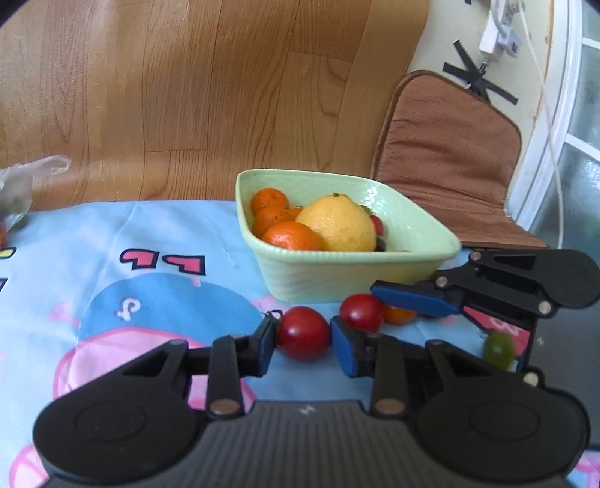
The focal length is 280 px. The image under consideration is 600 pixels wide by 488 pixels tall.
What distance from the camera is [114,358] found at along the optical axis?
0.125 metres

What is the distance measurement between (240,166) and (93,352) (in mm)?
295

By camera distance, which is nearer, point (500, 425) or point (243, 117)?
point (500, 425)

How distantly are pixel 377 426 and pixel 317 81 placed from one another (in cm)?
36.9

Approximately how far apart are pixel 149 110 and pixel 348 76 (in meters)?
0.261

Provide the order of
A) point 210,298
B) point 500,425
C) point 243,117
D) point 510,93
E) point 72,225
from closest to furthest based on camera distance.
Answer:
point 500,425 → point 210,298 → point 72,225 → point 243,117 → point 510,93

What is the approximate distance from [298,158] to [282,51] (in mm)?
153

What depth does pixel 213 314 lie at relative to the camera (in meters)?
0.171

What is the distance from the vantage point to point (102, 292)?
16.2cm

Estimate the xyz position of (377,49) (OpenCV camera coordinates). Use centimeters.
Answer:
(9.3, -27.7, 28.5)

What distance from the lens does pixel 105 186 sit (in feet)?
0.948

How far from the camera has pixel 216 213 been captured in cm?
28.8

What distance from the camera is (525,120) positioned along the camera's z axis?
0.423 m

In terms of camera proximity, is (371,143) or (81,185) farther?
(371,143)

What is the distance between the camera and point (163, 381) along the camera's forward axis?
2.49 inches

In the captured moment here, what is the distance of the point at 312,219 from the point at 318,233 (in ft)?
0.039

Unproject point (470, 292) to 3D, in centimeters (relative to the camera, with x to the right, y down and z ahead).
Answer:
(8.6, 1.8, 13.0)

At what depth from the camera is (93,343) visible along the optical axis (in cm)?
12.8

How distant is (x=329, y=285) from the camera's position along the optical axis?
0.582 feet

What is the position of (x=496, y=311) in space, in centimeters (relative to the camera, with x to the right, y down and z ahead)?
(10.0, 2.8, 12.2)

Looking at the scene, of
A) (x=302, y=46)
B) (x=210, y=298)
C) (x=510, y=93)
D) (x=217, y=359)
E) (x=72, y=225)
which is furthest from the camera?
(x=510, y=93)

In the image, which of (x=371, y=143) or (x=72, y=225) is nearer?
(x=72, y=225)

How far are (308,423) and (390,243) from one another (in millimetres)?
253
